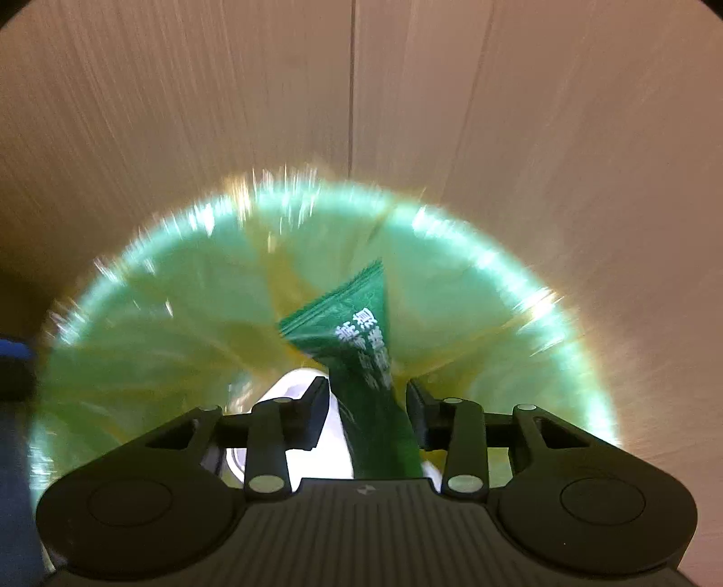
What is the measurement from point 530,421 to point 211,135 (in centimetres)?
26.1

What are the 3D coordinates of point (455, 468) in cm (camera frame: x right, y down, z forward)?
(1.8, 3.4, 6.3)

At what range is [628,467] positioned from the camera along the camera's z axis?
51 millimetres

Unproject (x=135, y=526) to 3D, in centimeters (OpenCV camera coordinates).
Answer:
(-3.8, 3.6, 3.7)

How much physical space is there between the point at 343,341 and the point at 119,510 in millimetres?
98

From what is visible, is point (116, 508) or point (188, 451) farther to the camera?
point (188, 451)

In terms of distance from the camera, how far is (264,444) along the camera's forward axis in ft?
0.234

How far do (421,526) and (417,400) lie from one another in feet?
0.206

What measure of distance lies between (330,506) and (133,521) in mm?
35

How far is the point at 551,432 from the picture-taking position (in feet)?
0.256

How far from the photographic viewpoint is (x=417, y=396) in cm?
11.2

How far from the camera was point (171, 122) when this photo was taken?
187 millimetres

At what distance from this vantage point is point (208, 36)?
0.149m

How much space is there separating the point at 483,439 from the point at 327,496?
0.041m

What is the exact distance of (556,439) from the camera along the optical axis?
7.6cm

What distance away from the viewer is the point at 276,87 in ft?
0.657

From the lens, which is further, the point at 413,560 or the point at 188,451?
the point at 188,451

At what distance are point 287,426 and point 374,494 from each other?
0.041 metres

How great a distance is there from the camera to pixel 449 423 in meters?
0.093

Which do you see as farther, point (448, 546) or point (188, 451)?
point (188, 451)

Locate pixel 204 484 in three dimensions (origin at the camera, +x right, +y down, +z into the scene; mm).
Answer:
(-31, 34, 53)
